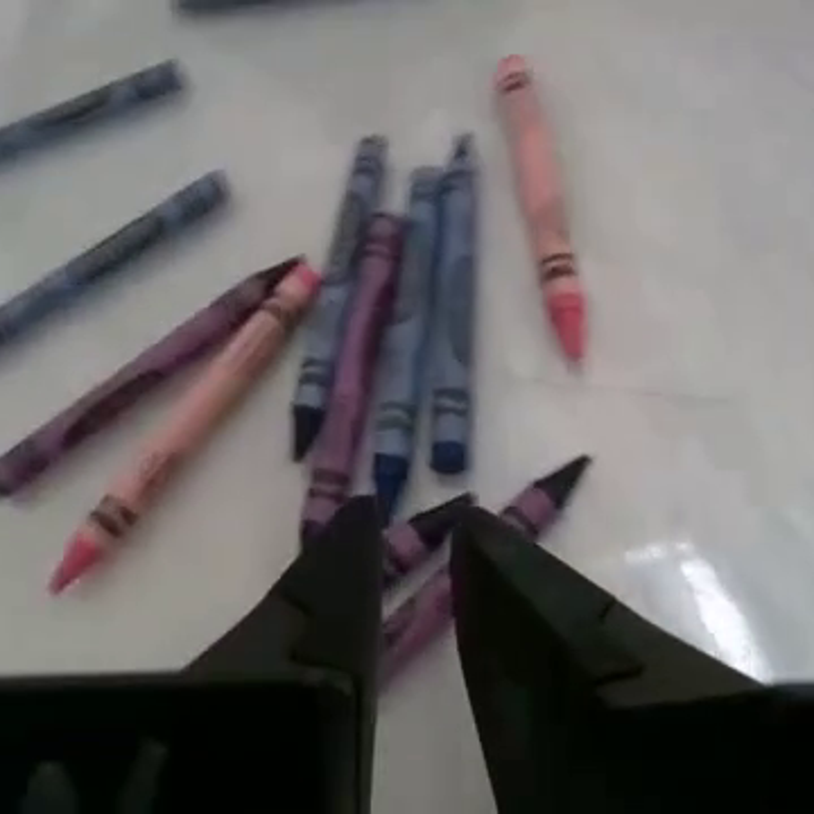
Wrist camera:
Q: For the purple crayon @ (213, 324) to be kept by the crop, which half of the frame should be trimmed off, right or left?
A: right
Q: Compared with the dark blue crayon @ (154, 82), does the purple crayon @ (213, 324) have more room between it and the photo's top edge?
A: yes
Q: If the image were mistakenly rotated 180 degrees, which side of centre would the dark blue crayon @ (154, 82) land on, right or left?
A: right
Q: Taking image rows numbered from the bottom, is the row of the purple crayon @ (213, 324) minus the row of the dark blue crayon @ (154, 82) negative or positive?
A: negative
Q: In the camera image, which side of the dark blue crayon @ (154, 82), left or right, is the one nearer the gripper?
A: right
